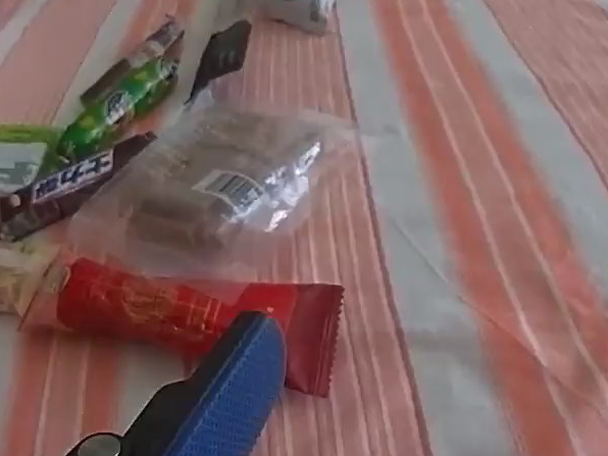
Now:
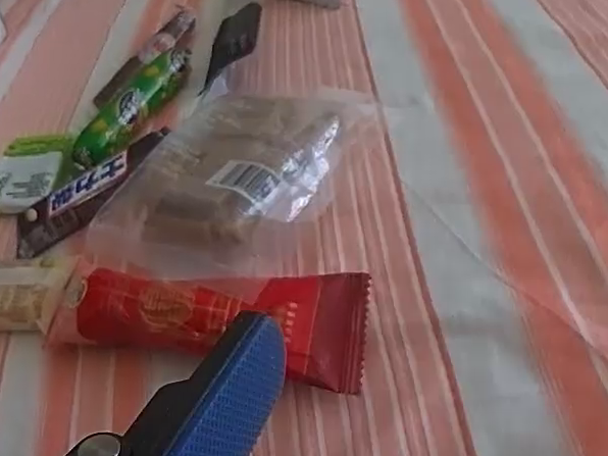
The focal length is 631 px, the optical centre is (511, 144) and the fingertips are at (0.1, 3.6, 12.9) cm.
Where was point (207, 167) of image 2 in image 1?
[193, 173]
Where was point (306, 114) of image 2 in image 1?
[289, 133]
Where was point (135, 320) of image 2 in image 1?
[117, 311]
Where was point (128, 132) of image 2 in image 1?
[113, 131]
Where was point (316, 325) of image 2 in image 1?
[289, 330]
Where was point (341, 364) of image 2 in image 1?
[310, 368]
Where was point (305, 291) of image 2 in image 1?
[281, 297]
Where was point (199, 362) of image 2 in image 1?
[193, 362]
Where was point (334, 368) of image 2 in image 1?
[303, 371]
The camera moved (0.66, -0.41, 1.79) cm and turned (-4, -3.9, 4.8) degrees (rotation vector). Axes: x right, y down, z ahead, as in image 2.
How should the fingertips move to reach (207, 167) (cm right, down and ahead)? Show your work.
In image 1: (193, 173)
Lens distortion: too large to triangulate
Estimated depth ≈ 23.9 cm
Right of the camera ≈ -12.6 cm
Down from the camera ≈ 1.0 cm
From the fingertips = (right, down, depth) − fingertips = (-12.6, 1.0, 23.9) − (0.1, 3.6, 12.9) = (-12.7, -2.6, 11.0) cm
Between the fingers? no
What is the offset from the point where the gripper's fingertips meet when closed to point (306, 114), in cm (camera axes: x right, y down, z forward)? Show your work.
In image 1: (289, 133)
Lens distortion: too large to triangulate
Estimated depth ≈ 28.5 cm
Right of the camera ≈ -9.6 cm
Down from the camera ≈ -1.4 cm
From the fingertips = (right, down, depth) − fingertips = (-9.6, -1.4, 28.5) − (0.1, 3.6, 12.9) = (-9.7, -5.0, 15.6) cm
Between the fingers? no
